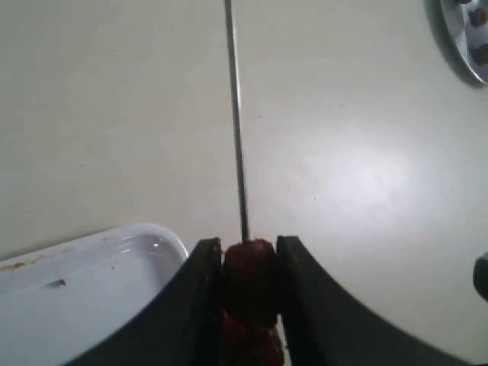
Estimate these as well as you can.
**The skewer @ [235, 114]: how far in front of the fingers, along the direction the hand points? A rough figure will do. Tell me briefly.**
Estimated 18 centimeters.

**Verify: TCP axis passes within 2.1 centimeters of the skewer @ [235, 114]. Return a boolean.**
True

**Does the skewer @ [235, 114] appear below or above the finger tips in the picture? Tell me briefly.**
In the picture, the skewer @ [235, 114] is above the finger tips.

